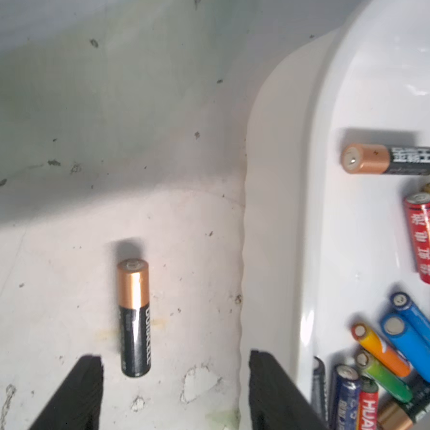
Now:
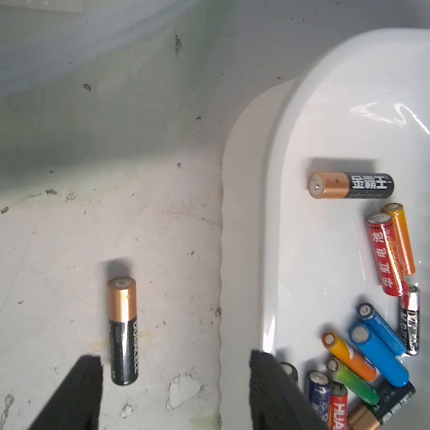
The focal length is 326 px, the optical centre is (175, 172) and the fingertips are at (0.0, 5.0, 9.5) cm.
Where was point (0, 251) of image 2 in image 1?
out of view
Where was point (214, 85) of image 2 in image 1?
[238, 44]
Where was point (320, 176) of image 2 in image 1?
[357, 148]
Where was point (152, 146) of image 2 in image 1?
[167, 113]
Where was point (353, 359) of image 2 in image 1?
[386, 353]
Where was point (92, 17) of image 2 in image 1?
out of view
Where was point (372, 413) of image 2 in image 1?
[403, 411]
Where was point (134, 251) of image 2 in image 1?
[146, 231]
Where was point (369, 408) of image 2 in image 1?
[400, 406]
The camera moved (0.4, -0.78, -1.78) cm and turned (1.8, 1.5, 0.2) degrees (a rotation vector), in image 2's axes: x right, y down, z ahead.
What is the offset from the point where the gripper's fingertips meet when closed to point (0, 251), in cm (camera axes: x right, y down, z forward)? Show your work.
Match in image 1: out of view, so can't triangulate
Estimated depth ≈ 15.0 cm
Right of the camera ≈ -8.0 cm
Down from the camera ≈ 3.4 cm
Offset = (right, down, depth) − fingertips = (-8.0, 3.4, 15.0) − (0.0, 5.0, 9.5) = (-8.0, -1.6, 5.5) cm
Between the fingers? no
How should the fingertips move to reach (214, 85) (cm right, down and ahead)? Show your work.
Match in image 1: (238, 44)
Lens distortion: small
Corrected for the turn = (238, 44) rotated by (-1.8, -1.5, -0.2) degrees = (228, 56)
Shift in y = 56 − 85 = -29 px
Pixels from centre = 56 − 172 = -116 px
Depth = (focal length × move down − pixels from centre × move ahead) / shift = (326 × (-0.78) − (-116) × (-1.78)) / (-29) = (-254.28 − 206.48) / (-29) = -460.76 / (-29) = 15.9 cm
Right of the camera ≈ 1.9 cm
Down from the camera ≈ -4.0 cm
Offset = (right, down, depth) − fingertips = (1.9, -4.0, 15.9) − (0.0, 5.0, 9.5) = (1.9, -9.0, 6.4) cm
Between the fingers? no
